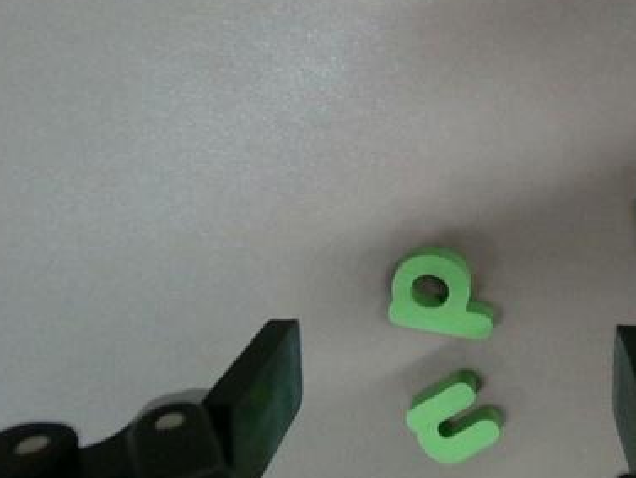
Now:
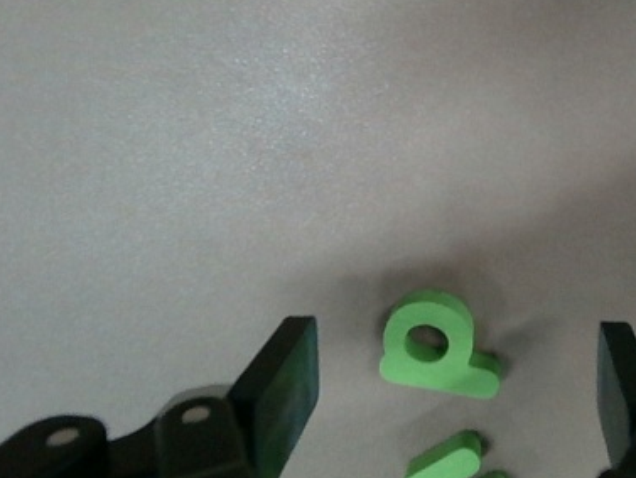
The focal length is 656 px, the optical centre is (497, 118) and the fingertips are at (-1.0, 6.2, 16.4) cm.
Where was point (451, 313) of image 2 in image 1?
[451, 265]
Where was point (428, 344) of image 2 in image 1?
[431, 292]
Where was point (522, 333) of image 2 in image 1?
[512, 284]
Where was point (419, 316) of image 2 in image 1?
[423, 268]
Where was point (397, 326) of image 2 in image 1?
[403, 276]
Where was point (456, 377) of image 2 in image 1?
[455, 321]
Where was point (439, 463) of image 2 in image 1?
[439, 396]
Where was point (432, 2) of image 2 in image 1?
out of view
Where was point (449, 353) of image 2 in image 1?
[449, 300]
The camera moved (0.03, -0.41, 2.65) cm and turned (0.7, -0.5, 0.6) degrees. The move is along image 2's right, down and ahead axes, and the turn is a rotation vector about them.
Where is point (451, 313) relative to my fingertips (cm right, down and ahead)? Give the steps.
Match in image 1: (451, 265)
Lens distortion: small
With the camera's turn undone = (451, 265) rotated by (-0.7, 0.5, -0.6) degrees = (458, 274)
Shift in y = 274 - 313 = -39 px
Pixels from centre = 274 - 118 = 156 px
Depth = (focal length * move down - pixels from centre * move ahead) / shift = (656 * (-0.41) - 156 * 2.65) / (-39) = (-268.96 - 413.4) / (-39) = -682.36 / (-39) = 17.5 cm
Right of the camera = (x - centre x) * depth / focal length = (451 - 497) * 17.5 / 656 = -1.2 cm
Down from the camera = (y - centre y) * depth / focal length = (313 - 118) * 17.5 / 656 = 5.2 cm
Offset = (right, down, depth) - fingertips = (-1.2, 5.2, 17.5) - (-1.0, 6.2, 16.4) = (-0.2, -1.0, 1.1) cm
If I closed now, would that point be between the fingertips? maybe
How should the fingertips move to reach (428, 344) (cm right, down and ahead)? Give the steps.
Match in image 1: (431, 292)
Lens distortion: small
With the camera's turn undone = (431, 292) rotated by (-0.7, 0.5, -0.6) degrees = (438, 301)
Shift in y = 301 - 344 = -43 px
Pixels from centre = 301 - 118 = 183 px
Depth = (focal length * move down - pixels from centre * move ahead) / shift = (656 * (-0.41) - 183 * 2.65) / (-43) = (-268.96 - 484.95) / (-43) = -753.91 / (-43) = 17.5 cm
Right of the camera = (x - centre x) * depth / focal length = (428 - 497) * 17.5 / 656 = -1.8 cm
Down from the camera = (y - centre y) * depth / focal length = (344 - 118) * 17.5 / 656 = 6.0 cm
Offset = (right, down, depth) - fingertips = (-1.8, 6.0, 17.5) - (-1.0, 6.2, 16.4) = (-0.8, -0.2, 1.1) cm
If I closed now, would that point be between the fingertips? maybe
